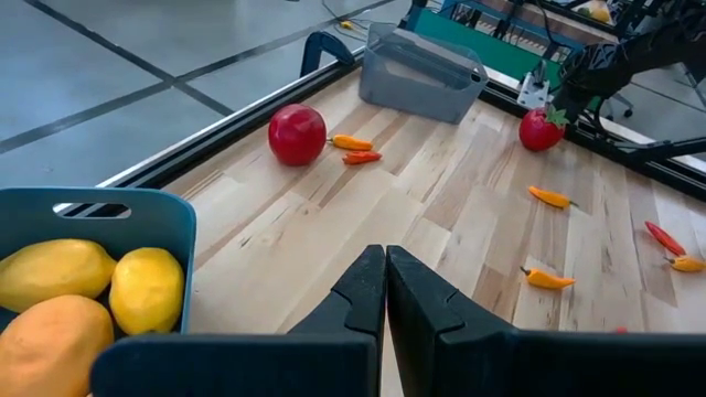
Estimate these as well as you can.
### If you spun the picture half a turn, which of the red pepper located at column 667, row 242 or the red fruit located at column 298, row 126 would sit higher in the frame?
the red pepper

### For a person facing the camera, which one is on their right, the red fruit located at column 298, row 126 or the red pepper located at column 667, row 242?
the red fruit

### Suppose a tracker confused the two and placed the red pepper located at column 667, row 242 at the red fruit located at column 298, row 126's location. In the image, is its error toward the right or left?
left

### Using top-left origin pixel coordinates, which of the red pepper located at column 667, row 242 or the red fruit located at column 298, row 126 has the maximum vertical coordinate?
the red pepper

